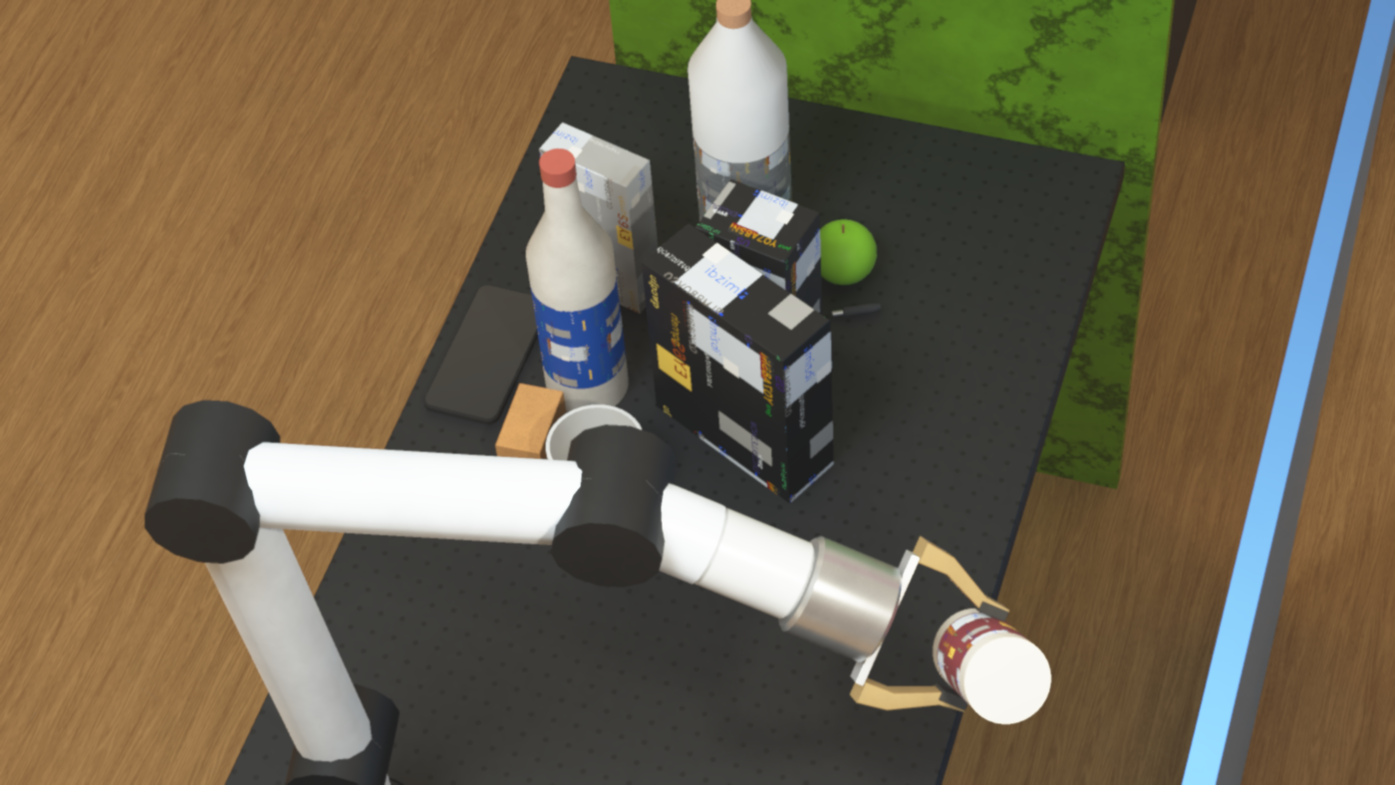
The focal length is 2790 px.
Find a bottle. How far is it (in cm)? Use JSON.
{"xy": [575, 293], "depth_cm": 241.0}
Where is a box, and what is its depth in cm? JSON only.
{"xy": [740, 362], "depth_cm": 237.0}
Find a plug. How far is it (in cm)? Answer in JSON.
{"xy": [857, 310], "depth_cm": 259.6}
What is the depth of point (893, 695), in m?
1.934
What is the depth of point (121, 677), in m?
3.257
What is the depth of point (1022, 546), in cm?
330.4
